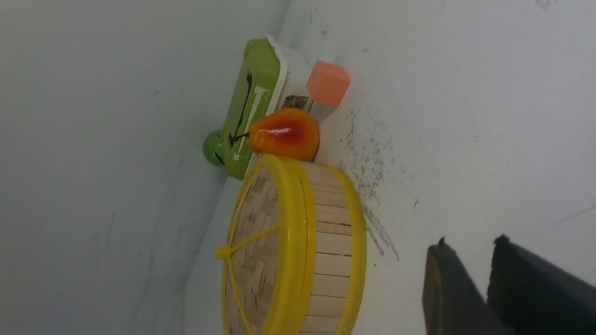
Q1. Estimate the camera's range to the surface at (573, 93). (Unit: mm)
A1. Depth: 237 millimetres.

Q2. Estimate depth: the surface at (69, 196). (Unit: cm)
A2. Estimated at 90.8 centimetres.

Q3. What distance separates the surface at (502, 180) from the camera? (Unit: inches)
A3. It's about 10.8 inches away.

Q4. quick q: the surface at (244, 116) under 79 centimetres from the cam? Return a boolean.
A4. True

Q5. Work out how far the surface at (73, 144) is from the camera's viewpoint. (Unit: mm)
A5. The surface at (73, 144) sits about 836 millimetres away.

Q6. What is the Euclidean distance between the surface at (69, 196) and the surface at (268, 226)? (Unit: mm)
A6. Roughly 670 millimetres.

